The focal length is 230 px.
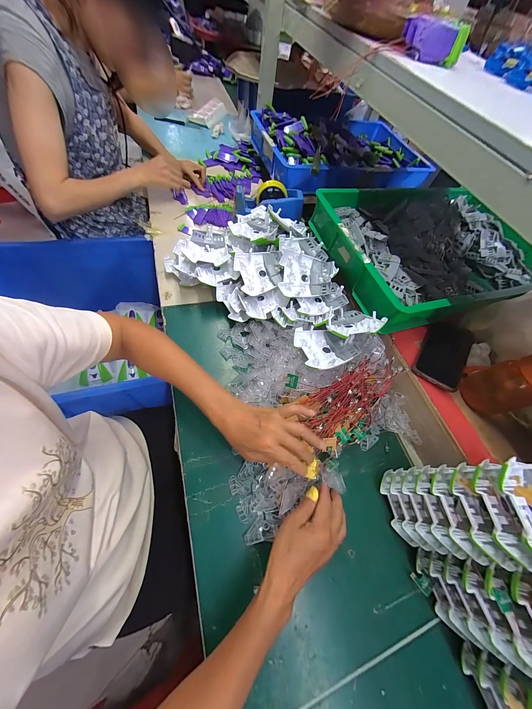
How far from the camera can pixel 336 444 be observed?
407 millimetres

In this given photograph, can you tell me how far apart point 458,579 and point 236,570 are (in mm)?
300

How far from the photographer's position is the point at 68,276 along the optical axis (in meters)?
0.664

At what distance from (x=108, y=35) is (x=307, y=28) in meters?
0.481

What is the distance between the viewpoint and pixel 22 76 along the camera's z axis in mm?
425

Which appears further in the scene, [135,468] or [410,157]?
[410,157]

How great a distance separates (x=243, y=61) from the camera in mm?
932

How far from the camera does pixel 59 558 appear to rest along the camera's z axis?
0.250 metres

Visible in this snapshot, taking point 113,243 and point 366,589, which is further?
point 113,243

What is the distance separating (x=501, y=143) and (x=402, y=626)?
652mm

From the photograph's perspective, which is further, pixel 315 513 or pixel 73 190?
pixel 73 190

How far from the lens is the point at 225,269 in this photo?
52.2cm

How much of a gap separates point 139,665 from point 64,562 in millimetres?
950

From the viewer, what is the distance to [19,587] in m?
0.203

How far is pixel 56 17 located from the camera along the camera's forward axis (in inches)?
18.15

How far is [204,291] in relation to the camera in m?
0.554

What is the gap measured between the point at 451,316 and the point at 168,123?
128.2cm

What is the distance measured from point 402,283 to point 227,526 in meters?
0.549

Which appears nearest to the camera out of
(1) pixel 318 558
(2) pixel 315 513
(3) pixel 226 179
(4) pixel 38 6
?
(1) pixel 318 558

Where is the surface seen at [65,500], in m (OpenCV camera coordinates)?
(-0.251, 0.183, 0.286)

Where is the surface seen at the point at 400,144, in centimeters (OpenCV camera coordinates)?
(49.5, -77.2, 83.7)

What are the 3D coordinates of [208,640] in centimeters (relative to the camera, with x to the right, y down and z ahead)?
(-7.3, 35.8, 28.5)

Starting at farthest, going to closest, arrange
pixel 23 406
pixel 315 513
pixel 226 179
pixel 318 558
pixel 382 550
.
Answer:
pixel 226 179 > pixel 382 550 > pixel 315 513 > pixel 318 558 > pixel 23 406
